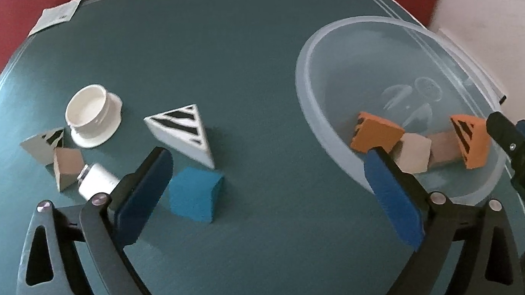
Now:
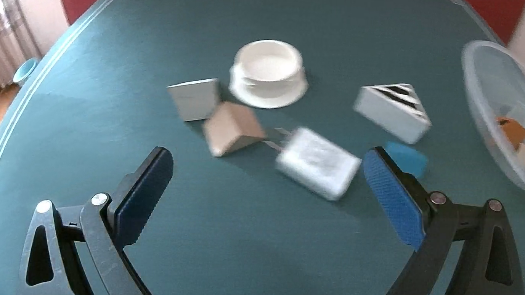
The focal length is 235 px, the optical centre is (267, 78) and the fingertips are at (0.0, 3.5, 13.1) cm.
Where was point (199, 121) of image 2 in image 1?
[52, 165]
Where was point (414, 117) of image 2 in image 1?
[190, 143]
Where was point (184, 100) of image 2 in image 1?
[33, 151]
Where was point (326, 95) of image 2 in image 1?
[139, 126]
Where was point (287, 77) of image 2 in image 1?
[94, 118]
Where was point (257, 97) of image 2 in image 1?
[82, 139]
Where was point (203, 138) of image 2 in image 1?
[54, 178]
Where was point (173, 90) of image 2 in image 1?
[24, 144]
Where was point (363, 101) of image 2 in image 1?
[153, 131]
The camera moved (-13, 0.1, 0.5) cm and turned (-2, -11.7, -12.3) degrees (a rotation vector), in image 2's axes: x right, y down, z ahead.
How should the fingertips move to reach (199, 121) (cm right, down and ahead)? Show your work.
Same point in image 1: (52, 165)
Lens distortion: too large to triangulate
Depth by eye ≈ 17.4 cm
Right of the camera ≈ -5.2 cm
Down from the camera ≈ 3.3 cm
Offset = (right, down, depth) - fingertips = (-5.2, 3.3, 17.4) - (0.0, 3.5, 13.1) = (-5.2, -0.2, 4.3) cm
Between the fingers? no
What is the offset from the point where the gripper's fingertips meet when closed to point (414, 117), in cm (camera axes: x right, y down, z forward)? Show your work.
Same point in image 1: (190, 143)
Lens distortion: too large to triangulate
Depth by eye ≈ 14.1 cm
Right of the camera ≈ 10.3 cm
Down from the camera ≈ 2.8 cm
Offset = (right, down, depth) - fingertips = (10.3, 2.8, 14.1) - (0.0, 3.5, 13.1) = (10.3, -0.7, 1.0) cm
Between the fingers? no
